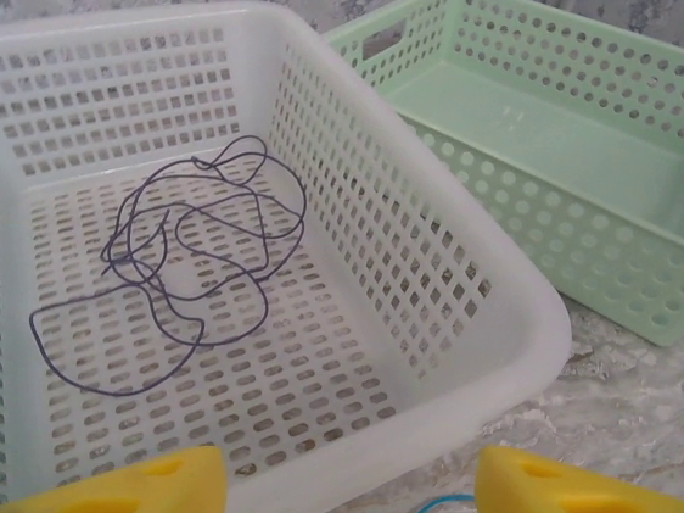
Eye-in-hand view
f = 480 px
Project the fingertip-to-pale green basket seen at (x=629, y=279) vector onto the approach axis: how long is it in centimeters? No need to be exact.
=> approximately 19 centimeters
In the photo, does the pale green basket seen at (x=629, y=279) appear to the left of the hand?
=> no
